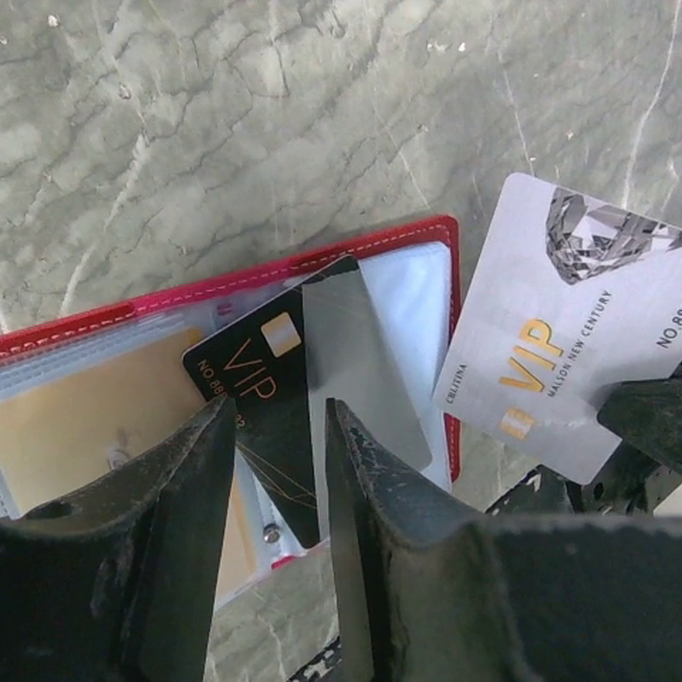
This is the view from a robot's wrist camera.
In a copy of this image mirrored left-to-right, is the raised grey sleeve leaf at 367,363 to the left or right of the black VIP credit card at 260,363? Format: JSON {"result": "left"}
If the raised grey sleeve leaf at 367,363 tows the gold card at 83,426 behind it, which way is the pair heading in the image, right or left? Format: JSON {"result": "right"}
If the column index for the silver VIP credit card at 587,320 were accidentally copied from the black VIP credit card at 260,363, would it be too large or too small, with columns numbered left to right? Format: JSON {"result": "too small"}
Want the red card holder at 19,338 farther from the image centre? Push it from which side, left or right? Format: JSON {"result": "right"}
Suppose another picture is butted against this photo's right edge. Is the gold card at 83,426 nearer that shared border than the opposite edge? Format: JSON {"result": "no"}
